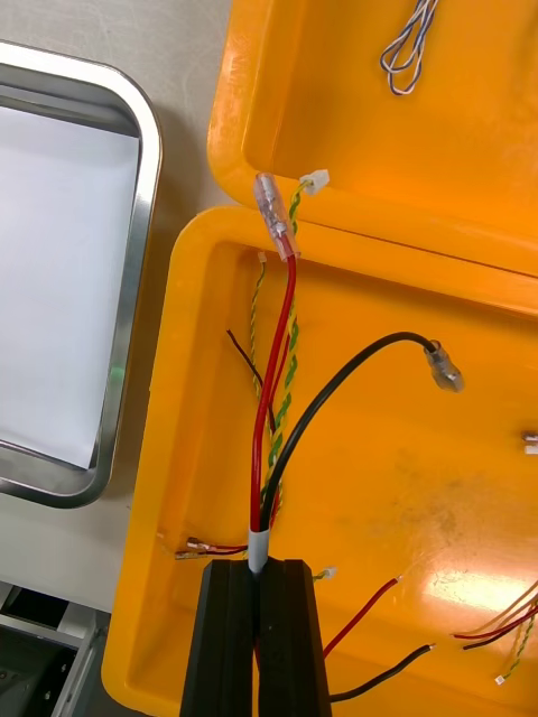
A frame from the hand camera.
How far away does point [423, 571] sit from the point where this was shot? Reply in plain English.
Point [423, 571] is at a depth of 29.6 centimetres.
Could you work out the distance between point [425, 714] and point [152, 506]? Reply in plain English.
In the real scene, point [425, 714] and point [152, 506] are separated by 24.3 centimetres, point to point.
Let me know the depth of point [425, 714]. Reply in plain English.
The z-distance from the camera to point [425, 714] is 29.7 centimetres.
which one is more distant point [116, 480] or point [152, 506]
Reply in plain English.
Of point [116, 480] and point [152, 506], the one farther from the camera is point [116, 480].
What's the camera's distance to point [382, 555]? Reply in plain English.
From the look of it, point [382, 555] is 29.7 centimetres from the camera.
